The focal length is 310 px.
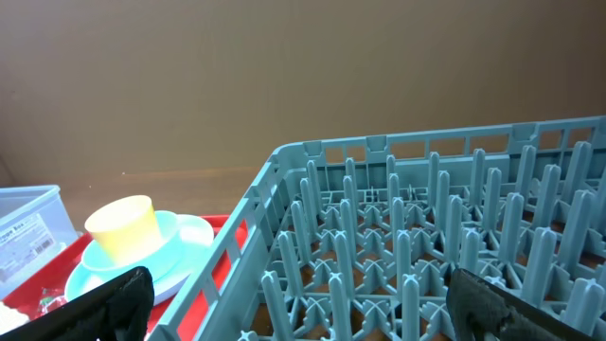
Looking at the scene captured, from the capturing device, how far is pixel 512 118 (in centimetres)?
55.4

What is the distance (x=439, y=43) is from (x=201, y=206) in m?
0.51

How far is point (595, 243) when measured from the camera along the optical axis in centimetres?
31.1

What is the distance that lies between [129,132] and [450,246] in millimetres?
711

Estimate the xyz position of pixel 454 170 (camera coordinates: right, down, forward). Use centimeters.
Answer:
(22.0, 0.1, 43.6)

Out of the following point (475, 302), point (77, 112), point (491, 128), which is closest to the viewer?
point (475, 302)

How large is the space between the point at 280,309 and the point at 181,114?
1.789ft

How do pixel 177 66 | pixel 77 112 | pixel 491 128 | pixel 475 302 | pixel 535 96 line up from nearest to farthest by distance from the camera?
pixel 475 302 < pixel 491 128 < pixel 535 96 < pixel 177 66 < pixel 77 112

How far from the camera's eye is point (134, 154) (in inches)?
29.40

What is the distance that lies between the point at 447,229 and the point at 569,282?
4.18 inches

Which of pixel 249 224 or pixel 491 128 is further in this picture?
pixel 491 128

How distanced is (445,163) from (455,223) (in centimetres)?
13.9

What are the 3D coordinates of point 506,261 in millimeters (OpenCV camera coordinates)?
(211, 95, 311)

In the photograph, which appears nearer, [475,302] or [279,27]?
[475,302]

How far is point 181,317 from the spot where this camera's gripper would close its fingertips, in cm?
15.7

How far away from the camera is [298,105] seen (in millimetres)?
621

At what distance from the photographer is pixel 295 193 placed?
0.48m

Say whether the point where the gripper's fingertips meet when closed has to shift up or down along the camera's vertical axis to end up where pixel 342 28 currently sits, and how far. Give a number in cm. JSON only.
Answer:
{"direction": "up", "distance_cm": 28.6}

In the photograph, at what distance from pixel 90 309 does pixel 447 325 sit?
0.27 metres

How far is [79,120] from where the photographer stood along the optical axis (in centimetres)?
73.8

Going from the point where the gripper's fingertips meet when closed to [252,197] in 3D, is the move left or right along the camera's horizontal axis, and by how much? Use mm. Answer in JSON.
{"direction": "left", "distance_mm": 55}

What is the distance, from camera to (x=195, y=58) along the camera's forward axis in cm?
62.0

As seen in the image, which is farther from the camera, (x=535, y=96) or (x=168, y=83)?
(x=168, y=83)

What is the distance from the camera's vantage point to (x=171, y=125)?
69.4cm

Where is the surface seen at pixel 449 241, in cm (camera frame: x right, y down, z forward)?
(15.9, 7.6, 32.6)

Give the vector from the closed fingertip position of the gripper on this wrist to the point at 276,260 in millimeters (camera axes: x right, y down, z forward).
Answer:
(-28, 73, 267)

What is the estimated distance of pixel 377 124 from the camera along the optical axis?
0.60 metres
